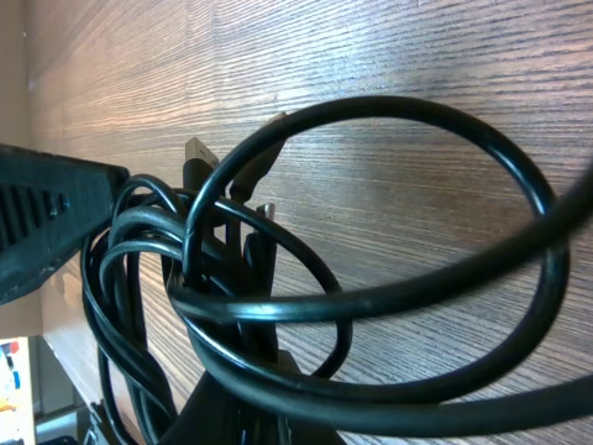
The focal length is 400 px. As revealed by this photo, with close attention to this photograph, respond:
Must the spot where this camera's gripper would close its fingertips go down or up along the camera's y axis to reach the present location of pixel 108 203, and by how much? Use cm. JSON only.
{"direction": "up", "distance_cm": 4.1}

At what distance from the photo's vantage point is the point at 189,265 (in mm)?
82

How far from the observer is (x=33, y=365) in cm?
173.4

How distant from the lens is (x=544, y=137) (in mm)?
140

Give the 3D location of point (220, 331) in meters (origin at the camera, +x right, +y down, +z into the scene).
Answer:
(-0.015, 0.021, 0.077)

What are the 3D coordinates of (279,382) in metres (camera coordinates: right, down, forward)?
(-0.003, 0.028, 0.069)

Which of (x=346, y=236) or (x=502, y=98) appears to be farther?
(x=346, y=236)

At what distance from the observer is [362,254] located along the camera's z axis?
0.643 ft

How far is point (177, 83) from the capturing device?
0.31 metres

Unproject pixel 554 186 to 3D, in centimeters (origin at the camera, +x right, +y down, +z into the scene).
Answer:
(8.3, -1.2, 13.9)

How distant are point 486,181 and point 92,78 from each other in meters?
0.46

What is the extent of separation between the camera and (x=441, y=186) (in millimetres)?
166

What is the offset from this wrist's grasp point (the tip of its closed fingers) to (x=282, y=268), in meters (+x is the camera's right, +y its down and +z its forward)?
(0.001, -0.007, 0.142)

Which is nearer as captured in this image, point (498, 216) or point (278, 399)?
point (278, 399)

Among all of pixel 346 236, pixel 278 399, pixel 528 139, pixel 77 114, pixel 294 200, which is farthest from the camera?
pixel 77 114

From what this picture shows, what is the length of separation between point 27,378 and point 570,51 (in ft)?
7.12

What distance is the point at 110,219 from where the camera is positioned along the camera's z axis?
0.12 meters

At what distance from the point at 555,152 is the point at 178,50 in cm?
26.5

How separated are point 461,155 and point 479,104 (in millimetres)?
19

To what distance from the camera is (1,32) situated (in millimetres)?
670

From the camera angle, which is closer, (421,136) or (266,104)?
(421,136)

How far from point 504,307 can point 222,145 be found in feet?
0.63

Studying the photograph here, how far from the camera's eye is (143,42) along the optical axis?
34.6 cm

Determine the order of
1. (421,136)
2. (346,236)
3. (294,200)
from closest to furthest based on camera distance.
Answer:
1. (421,136)
2. (346,236)
3. (294,200)

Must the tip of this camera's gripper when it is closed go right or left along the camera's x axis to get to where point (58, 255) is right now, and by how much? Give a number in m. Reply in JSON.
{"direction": "left", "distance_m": 0.065}

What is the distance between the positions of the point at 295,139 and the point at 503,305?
127 millimetres

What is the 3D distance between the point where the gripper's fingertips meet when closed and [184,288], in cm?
2.9
